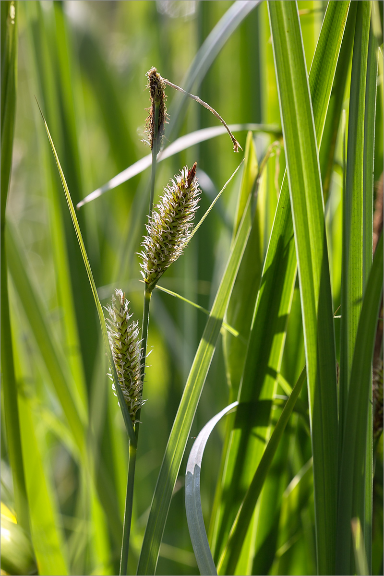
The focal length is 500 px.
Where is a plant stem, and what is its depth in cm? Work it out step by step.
Position in the image: (144, 343)
Opposite edges: (123, 572), (158, 102)
Size in the image = sqrt((158 - 123)^2 + (572 - 102)^2) = 471 px
True size: about 10.3 cm
Depth = focal length * true size / size in the image = 500 * 10.3 / 471 = 10.9 cm
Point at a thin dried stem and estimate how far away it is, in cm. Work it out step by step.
Position in the image: (209, 108)
Opposite edges: (163, 78), (242, 148)
Size in the image = sqrt((242 - 163)^2 + (148 - 78)^2) = 106 px
True size: about 2.5 cm
Depth = focal length * true size / size in the image = 500 * 2.5 / 106 = 11.8 cm
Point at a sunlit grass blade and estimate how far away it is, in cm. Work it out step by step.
Position in the image: (312, 267)
Opposite edges: (288, 5), (332, 570)
Size in the image = sqrt((332 - 288)^2 + (570 - 5)^2) = 567 px
True size: about 13.8 cm
Depth = focal length * true size / size in the image = 500 * 13.8 / 567 = 12.2 cm
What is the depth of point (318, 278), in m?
0.12
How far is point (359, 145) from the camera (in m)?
0.13
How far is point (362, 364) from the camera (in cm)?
11.6
